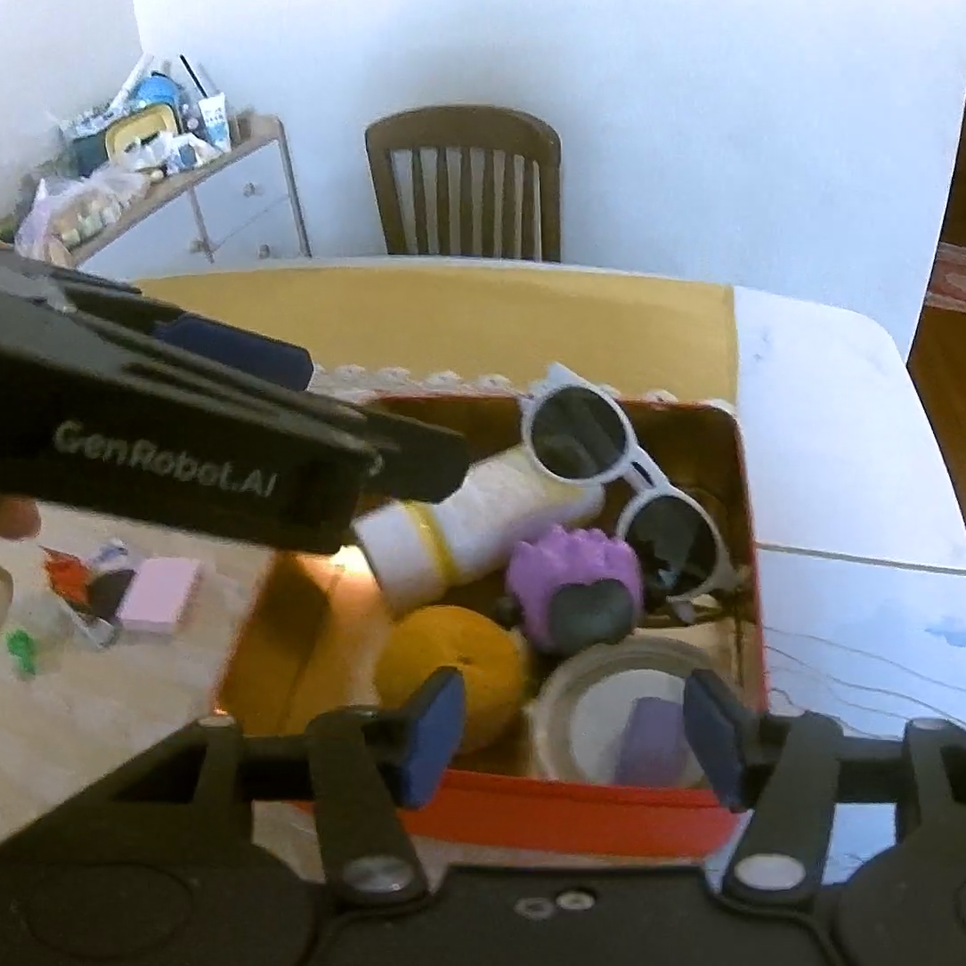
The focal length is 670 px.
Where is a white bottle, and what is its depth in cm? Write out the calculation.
Position in the image: (425, 549)
Endpoints: (373, 571), (562, 481)
Span in the image = sqrt((562 - 373)**2 + (571 - 481)**2) = 209 px
Actual span ~ 8.6 cm
Distance = focal length * actual span / span in the image = 670 * 8.6 / 209 = 27.6 cm
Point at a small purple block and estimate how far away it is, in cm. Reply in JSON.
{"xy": [653, 742], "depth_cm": 20.1}
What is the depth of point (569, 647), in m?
0.236
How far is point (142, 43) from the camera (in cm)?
88.1
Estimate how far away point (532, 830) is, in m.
0.199
